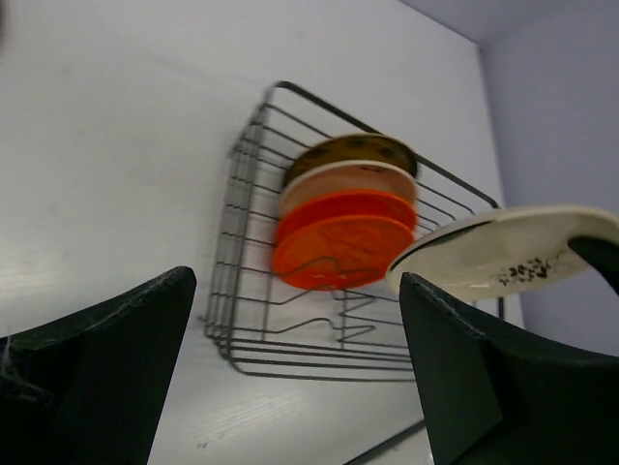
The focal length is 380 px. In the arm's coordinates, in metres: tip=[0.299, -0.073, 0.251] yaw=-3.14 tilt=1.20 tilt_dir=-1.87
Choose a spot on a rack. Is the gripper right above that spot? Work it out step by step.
Rack: pixel (246, 194)
Spot straight below the gripper: (138, 299)
Error right in the picture ~ 0.100 m
Error up in the picture ~ 0.119 m
Picture right, in the arm's axes = (cos(yaw), sin(yaw)) = (cos(-3.14), sin(-3.14)) = (-1.000, -0.002)
Picture up, in the arm's axes = (-sin(yaw), cos(yaw)) = (0.002, -1.000)
Move = error right * picture right + error up * picture up = 0.100 * (-1.000, -0.002) + 0.119 * (0.002, -1.000) = (-0.100, -0.119) m
New position = tip + move = (0.299, -0.073) + (-0.100, -0.119) = (0.199, -0.192) m
Distance to move = sqrt((-0.100)**2 + (-0.119)**2) = 0.155 m
Lined up (within 0.02 m)? 0.155 >= 0.02, so no
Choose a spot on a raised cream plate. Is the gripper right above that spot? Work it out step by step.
Raised cream plate: pixel (503, 258)
Spot straight below the gripper: (138, 299)
Error right in the picture ~ 0.193 m
Error up in the picture ~ 0.030 m
Picture right, in the arm's axes = (cos(yaw), sin(yaw)) = (cos(-3.14), sin(-3.14)) = (-1.000, -0.002)
Picture up, in the arm's axes = (-sin(yaw), cos(yaw)) = (0.002, -1.000)
Move = error right * picture right + error up * picture up = 0.193 * (-1.000, -0.002) + 0.030 * (0.002, -1.000) = (-0.193, -0.030) m
New position = tip + move = (0.299, -0.073) + (-0.193, -0.030) = (0.106, -0.103) m
Distance to move = sqrt((-0.193)**2 + (-0.030)**2) = 0.195 m
Lined up (within 0.02 m)? 0.195 >= 0.02, so no
